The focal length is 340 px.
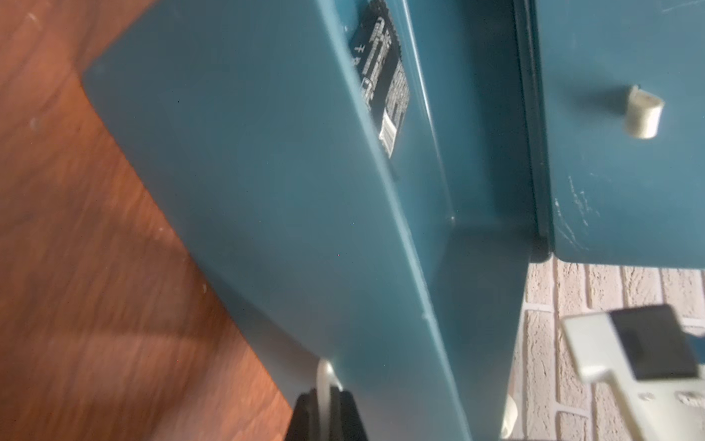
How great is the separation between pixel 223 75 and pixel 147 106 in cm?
2.5

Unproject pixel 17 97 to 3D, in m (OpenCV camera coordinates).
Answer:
(-0.068, -0.023, 0.062)

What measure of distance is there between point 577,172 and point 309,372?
17.6cm

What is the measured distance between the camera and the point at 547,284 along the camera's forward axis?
0.643 m

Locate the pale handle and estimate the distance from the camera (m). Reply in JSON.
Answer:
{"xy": [324, 371], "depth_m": 0.090}

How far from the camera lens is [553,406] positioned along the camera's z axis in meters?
0.581

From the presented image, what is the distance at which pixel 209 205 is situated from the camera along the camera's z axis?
0.246 ft

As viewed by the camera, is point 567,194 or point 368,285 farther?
point 567,194

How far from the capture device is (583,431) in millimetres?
553

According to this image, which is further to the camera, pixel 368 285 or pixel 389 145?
pixel 389 145

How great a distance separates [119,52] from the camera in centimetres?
6.2

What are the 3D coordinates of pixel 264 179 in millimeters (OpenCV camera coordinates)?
(-17, -7, 64)

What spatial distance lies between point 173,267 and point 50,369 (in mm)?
32

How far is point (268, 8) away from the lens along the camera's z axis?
1.81 inches

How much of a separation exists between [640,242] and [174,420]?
0.237 meters

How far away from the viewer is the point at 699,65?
147 mm

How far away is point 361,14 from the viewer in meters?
0.174

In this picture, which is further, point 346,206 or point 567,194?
point 567,194
